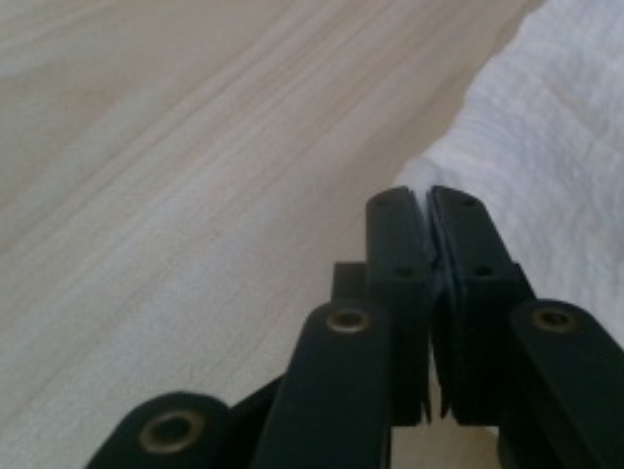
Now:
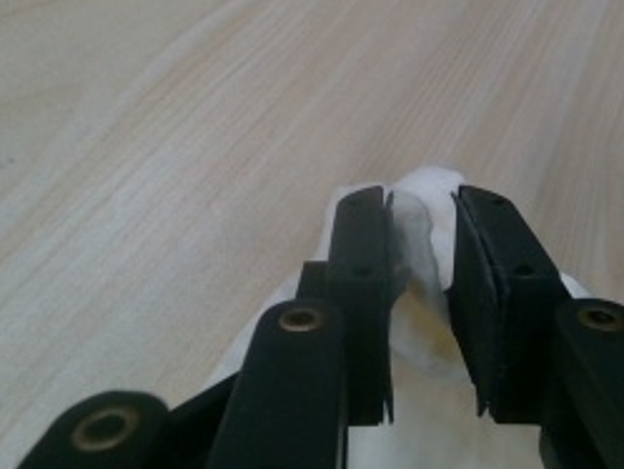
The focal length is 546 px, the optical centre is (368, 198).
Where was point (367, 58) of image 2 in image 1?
out of view
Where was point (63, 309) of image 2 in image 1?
[367, 63]
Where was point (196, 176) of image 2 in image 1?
[430, 13]
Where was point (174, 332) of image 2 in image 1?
[428, 88]
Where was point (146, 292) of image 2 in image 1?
[410, 65]
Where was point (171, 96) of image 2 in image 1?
out of view
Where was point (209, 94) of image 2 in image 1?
out of view
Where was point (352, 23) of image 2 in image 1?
out of view
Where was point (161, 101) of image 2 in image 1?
out of view
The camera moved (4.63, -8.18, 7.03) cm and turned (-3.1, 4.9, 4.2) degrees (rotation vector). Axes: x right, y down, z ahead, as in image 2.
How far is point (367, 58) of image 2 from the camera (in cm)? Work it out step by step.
Same point in image 1: out of view, so can't triangulate
Depth by eye ≈ 19.1 cm
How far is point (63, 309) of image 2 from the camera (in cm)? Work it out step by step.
Same point in image 1: (367, 63)
Lens distortion: small
Corrected for the turn = (367, 63) rotated by (3.1, -4.9, -4.2) degrees = (309, 33)
Disparity in y = 33 − 309 = -276 px
Pixels from centre = 33 − 198 = -165 px
Depth = (focal length × move down − pixels from centre × move ahead) ÷ disparity = (546 × (-8.18) − (-165) × 7.03) ÷ (-276) = (-4466.28 − (-1159.95)) ÷ (-276) = -3306.33 ÷ (-276) = 12.0 cm
